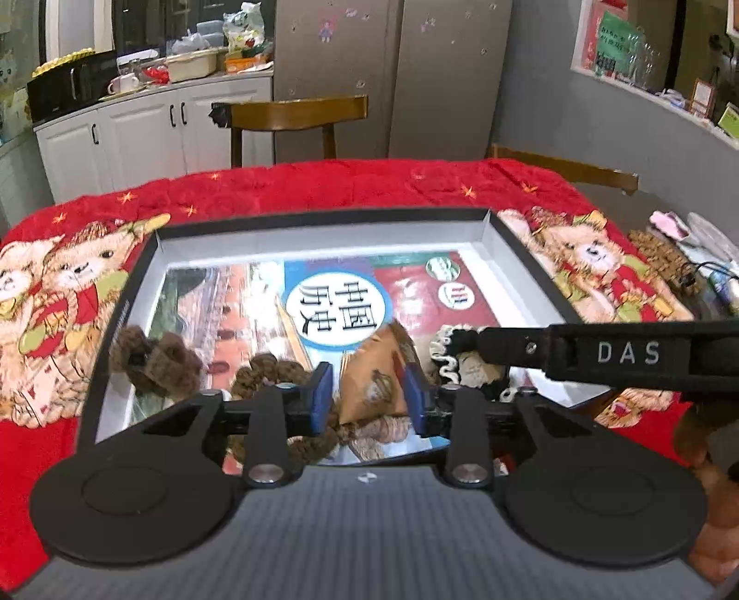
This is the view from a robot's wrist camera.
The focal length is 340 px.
Find the distance between the brown fuzzy scrunchie at <153, 364> and the shallow black box at <323, 219>. Use m. Tell me briefly.
=> Around 0.191 metres.
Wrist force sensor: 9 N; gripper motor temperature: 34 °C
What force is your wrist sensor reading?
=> 9 N
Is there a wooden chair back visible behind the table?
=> Yes, there is.
How much distance separates the camera from the brown fuzzy scrunchie at <153, 364> (m)? Tell me briefly.
=> Somewhere near 0.158 metres.
In the actual world, the tan snack packet at <374, 378> is how far from the book at <259, 295> (m)? Tell me briefly.
=> My estimate is 0.129 metres.
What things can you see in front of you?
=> I can see a black-rimmed white tray holding brown fuzzy scrunchies, a tan packet and printed covers, on a red cloth with bears, with chairs and white cabinets behind.
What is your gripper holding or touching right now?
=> The gripper doesn't appear to be holding anything; its jaws are open in front of the tray.
